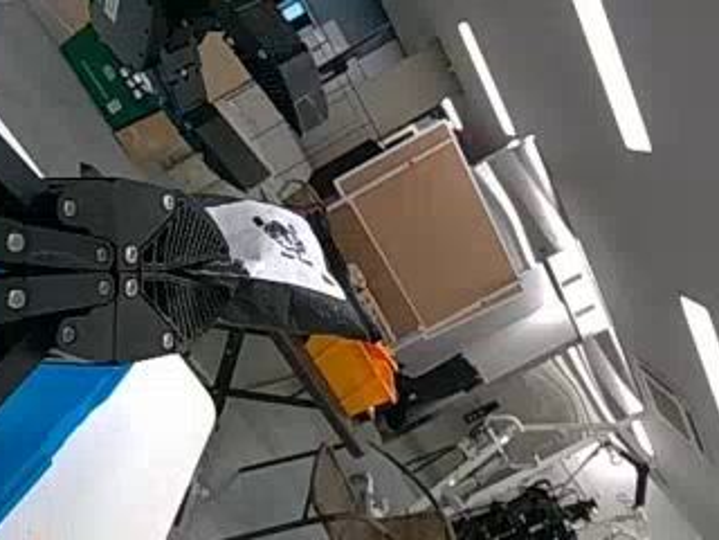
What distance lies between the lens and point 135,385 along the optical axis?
0.66 metres

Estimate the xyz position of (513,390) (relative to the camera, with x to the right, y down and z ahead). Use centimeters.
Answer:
(167.7, 130.8, 523.3)

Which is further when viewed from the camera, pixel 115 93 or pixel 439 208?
pixel 439 208

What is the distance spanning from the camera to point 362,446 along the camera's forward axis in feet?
4.99

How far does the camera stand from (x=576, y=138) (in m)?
3.91

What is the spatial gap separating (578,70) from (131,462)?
3.82 m

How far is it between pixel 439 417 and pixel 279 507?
308.7 cm

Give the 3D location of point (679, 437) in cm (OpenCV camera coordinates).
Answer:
(319.4, 167.2, 469.9)

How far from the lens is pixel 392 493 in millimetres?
3926

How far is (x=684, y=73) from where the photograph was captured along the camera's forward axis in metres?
2.51

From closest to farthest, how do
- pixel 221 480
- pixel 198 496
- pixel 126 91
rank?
1. pixel 198 496
2. pixel 221 480
3. pixel 126 91

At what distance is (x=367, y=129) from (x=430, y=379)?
301.5cm

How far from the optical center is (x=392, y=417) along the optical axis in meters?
5.14

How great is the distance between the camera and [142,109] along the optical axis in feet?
9.33

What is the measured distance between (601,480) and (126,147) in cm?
443.7

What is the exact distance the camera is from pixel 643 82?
2831mm

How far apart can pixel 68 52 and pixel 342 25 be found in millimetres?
4025

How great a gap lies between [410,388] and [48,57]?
4311 mm

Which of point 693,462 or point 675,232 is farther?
point 693,462

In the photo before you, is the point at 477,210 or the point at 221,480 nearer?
the point at 221,480

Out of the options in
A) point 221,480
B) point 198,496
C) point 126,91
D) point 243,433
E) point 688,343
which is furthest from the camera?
point 688,343

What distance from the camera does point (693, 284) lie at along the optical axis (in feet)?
10.90

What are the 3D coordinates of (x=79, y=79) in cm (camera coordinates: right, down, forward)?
(-160.1, -109.1, 284.0)
